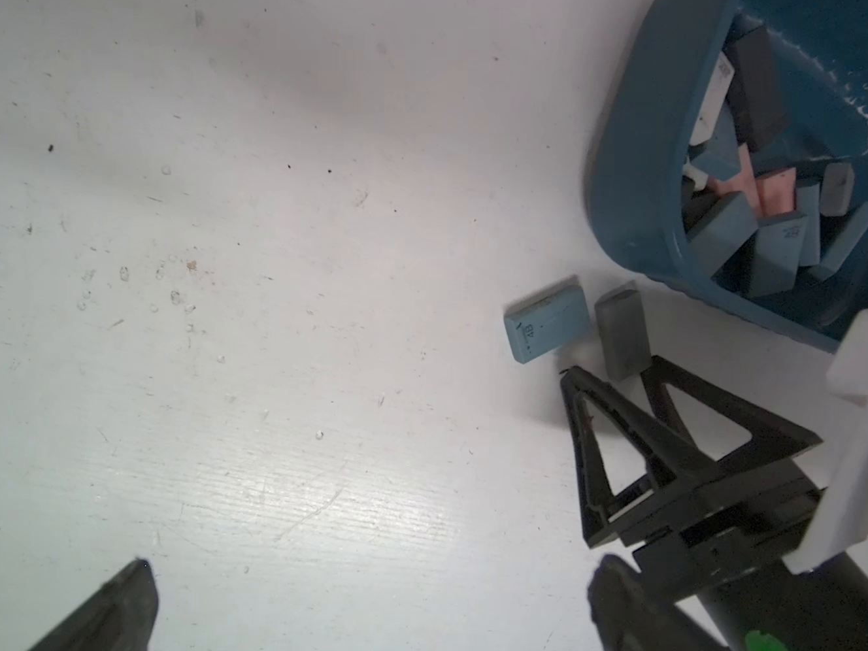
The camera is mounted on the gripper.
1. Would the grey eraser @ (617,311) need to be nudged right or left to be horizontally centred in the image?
left
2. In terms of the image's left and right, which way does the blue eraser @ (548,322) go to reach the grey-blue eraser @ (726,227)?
right
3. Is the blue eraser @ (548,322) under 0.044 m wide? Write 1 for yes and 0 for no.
1
